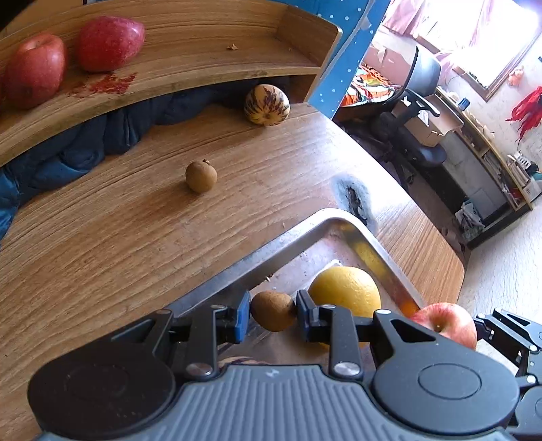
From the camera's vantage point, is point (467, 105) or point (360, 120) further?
point (360, 120)

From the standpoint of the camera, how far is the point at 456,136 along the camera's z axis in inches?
61.95

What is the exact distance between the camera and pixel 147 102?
193 millimetres

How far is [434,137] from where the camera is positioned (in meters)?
1.187

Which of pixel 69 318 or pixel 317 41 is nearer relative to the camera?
pixel 69 318

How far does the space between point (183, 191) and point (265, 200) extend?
76 millimetres

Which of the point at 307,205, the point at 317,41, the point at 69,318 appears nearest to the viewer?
the point at 69,318

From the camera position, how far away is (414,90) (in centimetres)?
114.4

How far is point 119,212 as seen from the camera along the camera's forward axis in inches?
7.06

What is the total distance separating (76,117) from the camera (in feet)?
0.444

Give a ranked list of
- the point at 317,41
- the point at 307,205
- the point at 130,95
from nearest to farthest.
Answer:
1. the point at 130,95
2. the point at 307,205
3. the point at 317,41

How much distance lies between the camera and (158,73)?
180 mm

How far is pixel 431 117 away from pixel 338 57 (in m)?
1.277

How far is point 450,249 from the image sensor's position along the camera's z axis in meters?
0.301

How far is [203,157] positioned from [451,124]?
1.660 m

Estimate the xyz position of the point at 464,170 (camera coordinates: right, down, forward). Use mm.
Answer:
(1675, -559, 1655)

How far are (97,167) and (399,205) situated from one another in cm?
35.5

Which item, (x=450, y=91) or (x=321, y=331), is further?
(x=450, y=91)

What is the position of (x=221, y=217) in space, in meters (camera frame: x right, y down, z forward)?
(-0.043, -0.015, 0.209)

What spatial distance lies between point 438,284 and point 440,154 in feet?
4.736

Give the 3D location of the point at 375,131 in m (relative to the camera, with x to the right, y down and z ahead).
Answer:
(0.781, -0.780, 1.671)

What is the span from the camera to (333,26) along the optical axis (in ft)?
0.816

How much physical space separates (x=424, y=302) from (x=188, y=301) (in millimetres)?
222
